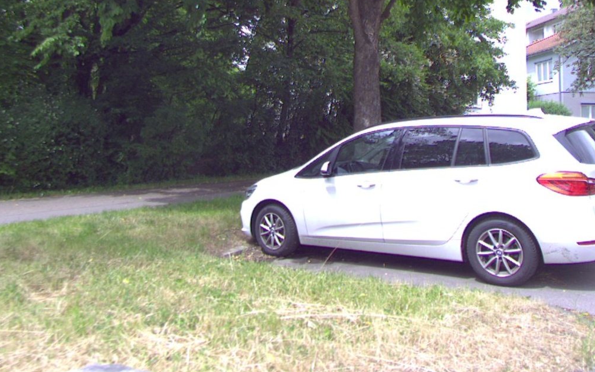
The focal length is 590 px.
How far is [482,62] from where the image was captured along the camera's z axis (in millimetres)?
21163

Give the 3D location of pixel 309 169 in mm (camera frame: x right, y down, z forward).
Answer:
(147, -200, 7186)

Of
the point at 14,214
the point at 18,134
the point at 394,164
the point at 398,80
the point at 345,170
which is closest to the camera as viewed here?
the point at 394,164

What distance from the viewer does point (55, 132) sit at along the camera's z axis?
13013 millimetres

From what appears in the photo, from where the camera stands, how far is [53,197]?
11.6 meters

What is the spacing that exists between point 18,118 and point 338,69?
28.0 feet

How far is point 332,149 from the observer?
271 inches

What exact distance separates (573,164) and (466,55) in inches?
696

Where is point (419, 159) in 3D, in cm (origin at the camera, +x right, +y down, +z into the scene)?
(133, -28, 644)

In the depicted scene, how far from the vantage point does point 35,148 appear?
41.6 ft

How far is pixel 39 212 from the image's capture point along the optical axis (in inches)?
381

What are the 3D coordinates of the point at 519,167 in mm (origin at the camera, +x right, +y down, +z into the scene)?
(2095, -175, 5662)

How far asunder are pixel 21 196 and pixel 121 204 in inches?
109

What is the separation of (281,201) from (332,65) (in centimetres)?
974

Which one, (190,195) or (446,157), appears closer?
(446,157)

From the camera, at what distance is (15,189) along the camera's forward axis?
12.5 meters

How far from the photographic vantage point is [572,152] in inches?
217

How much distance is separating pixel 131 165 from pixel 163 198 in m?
4.01

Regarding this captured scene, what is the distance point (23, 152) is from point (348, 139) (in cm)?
869

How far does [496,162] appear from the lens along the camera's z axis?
5.81 meters

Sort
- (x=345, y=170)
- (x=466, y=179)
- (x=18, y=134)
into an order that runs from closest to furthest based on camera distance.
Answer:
1. (x=466, y=179)
2. (x=345, y=170)
3. (x=18, y=134)

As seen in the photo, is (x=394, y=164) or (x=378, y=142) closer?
(x=394, y=164)

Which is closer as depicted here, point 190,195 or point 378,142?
point 378,142
